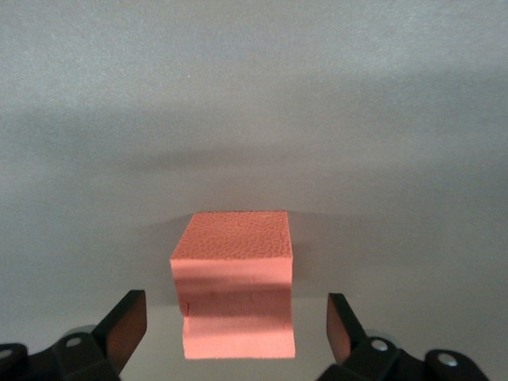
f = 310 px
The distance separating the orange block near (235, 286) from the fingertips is 25 mm.
